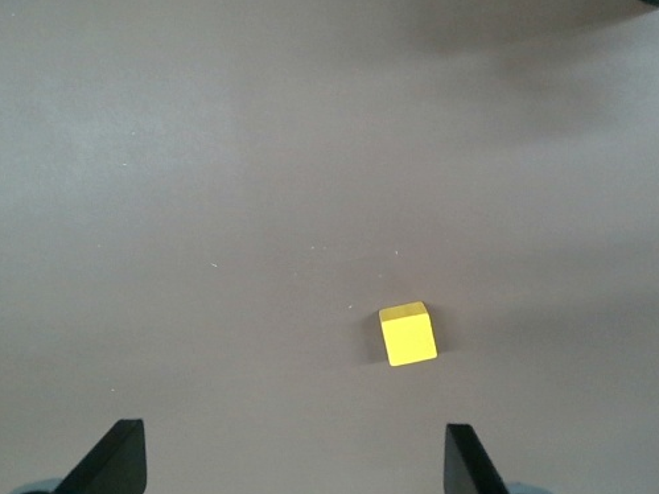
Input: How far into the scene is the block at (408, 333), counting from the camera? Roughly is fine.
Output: Approx. 0.52 meters.
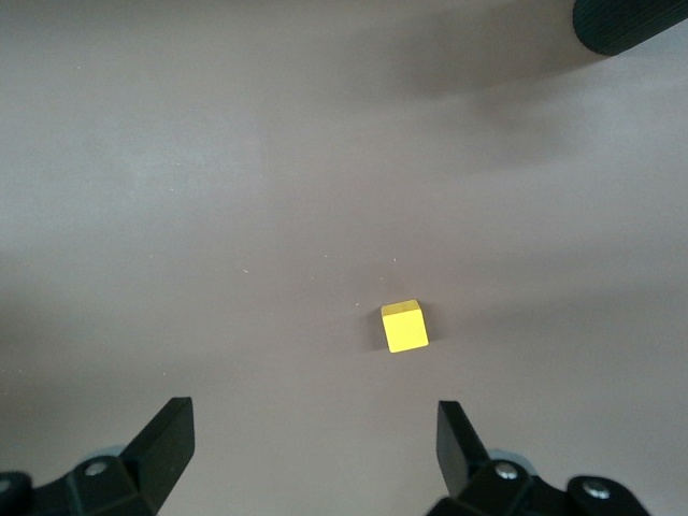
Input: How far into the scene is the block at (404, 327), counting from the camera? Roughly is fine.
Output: Approx. 0.52 meters.
